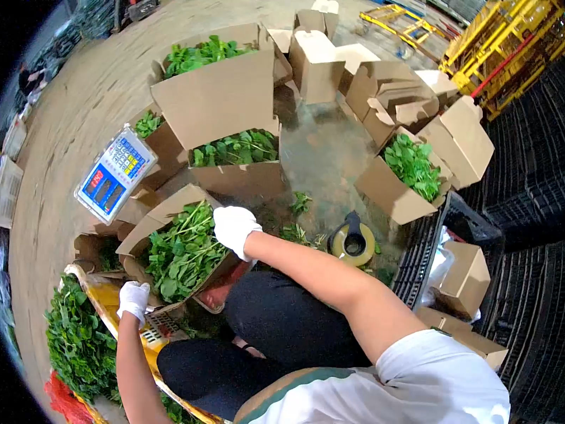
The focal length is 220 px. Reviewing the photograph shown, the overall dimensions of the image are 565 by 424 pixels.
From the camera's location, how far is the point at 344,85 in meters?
0.836

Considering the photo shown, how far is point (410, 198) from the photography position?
0.630 m

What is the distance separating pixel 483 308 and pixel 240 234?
86.3cm

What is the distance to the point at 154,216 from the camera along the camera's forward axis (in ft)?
1.402

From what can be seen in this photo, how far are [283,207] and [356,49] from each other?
819 mm

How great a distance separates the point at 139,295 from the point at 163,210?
190 mm

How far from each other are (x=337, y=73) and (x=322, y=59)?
0.308ft

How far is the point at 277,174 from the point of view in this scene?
0.802 m

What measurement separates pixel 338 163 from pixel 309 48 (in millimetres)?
487

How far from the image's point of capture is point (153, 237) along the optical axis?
16.43 inches

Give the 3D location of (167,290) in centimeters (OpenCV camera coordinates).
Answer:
(-26.6, 17.2, 41.8)

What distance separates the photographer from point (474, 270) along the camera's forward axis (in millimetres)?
437

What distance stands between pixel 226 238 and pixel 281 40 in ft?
3.361

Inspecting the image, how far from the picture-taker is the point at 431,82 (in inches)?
25.01

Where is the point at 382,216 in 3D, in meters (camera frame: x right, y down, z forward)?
(0.382, 0.016, 0.765)

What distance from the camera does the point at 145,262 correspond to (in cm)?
48.9

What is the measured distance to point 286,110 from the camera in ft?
2.819

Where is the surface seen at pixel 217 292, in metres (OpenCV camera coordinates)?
(-0.196, 0.233, 0.587)
